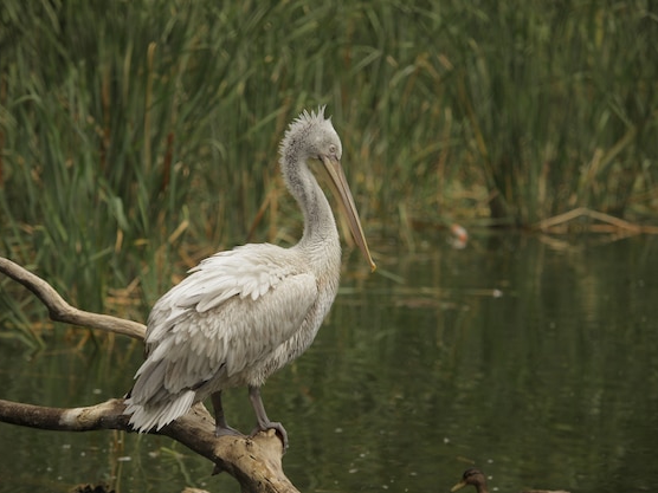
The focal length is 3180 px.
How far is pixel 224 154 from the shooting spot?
18720 mm

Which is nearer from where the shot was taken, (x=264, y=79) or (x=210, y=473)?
(x=210, y=473)

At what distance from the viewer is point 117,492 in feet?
39.1

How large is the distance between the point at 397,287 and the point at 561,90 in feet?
16.6

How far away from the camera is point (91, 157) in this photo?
15.6 meters

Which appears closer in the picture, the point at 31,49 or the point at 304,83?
the point at 31,49

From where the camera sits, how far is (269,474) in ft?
30.7

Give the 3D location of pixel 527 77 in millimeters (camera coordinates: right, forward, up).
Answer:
(1468, 23529, 1253)

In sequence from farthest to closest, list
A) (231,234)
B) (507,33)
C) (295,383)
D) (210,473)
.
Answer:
(507,33)
(231,234)
(295,383)
(210,473)

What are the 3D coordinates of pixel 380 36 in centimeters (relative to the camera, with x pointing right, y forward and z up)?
(37, 2277, 151)

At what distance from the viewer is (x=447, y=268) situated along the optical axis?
21.8 meters

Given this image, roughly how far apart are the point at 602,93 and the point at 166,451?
1114cm

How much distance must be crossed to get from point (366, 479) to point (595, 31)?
12.4m

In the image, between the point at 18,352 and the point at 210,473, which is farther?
the point at 18,352

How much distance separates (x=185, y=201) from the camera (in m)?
16.8

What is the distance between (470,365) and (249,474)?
7120 millimetres

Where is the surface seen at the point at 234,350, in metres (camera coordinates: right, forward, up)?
(-0.31, 10.56, -0.35)

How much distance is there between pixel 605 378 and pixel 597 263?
6581mm

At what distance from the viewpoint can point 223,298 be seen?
1044cm

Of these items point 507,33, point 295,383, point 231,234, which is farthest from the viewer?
point 507,33

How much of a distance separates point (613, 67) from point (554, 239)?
139 centimetres

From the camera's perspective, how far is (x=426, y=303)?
19359 mm

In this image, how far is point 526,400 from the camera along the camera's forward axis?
15030 mm
